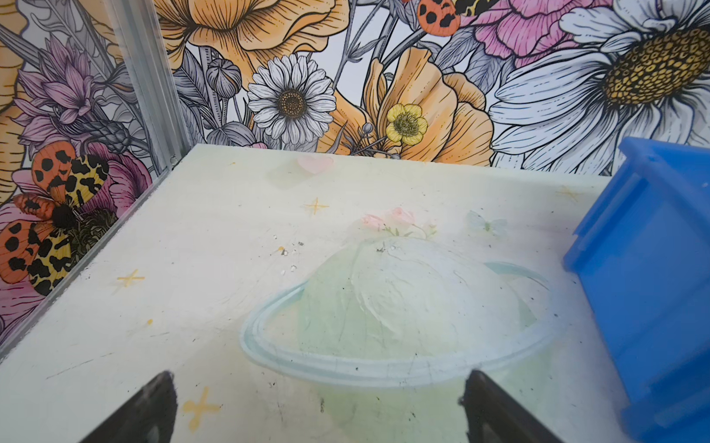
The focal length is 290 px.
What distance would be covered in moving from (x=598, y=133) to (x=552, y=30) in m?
0.16

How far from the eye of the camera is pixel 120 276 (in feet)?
0.82

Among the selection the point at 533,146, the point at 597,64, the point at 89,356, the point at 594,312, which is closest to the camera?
the point at 89,356

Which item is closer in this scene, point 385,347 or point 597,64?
point 385,347

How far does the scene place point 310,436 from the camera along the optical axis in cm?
18.0

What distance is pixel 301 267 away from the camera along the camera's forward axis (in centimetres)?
28.2

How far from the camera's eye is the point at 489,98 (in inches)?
16.36

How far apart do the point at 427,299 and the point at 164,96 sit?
43.6 cm

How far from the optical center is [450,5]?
0.36 metres

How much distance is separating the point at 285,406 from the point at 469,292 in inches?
7.15

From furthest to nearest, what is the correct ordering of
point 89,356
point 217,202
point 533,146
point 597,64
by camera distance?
point 533,146
point 597,64
point 217,202
point 89,356

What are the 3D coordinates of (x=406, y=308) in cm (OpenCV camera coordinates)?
(4.2, 7.0, 25.9)

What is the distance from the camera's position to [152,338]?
0.695 feet

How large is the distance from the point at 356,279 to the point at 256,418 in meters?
0.13

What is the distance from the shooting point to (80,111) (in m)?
0.30

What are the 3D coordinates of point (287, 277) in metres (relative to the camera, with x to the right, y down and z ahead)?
(-0.065, 0.049, 0.270)

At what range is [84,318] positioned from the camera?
0.22 metres

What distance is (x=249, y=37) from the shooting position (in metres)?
0.38

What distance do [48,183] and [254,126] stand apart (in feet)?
0.87

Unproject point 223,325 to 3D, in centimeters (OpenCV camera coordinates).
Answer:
(-10.7, 7.9, 22.7)

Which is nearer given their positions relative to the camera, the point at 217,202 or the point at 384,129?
the point at 217,202

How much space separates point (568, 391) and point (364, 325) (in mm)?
146

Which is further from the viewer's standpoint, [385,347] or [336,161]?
[336,161]
